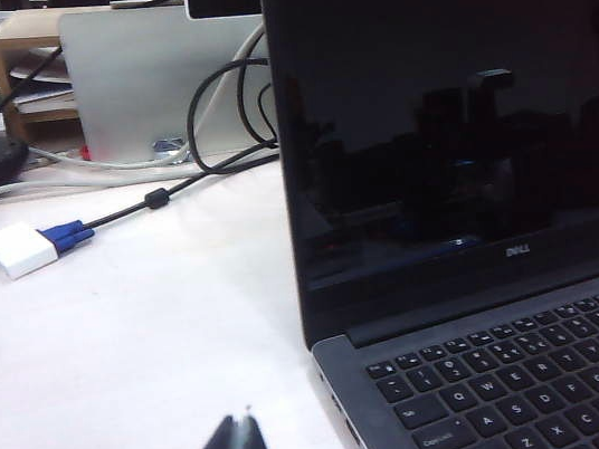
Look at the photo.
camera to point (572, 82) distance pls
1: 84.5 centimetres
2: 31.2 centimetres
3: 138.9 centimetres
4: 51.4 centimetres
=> 2
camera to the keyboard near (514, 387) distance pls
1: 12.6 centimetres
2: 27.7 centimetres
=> 2
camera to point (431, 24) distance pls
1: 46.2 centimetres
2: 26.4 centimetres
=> 2
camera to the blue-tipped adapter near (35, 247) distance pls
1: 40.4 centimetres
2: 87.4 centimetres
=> 1
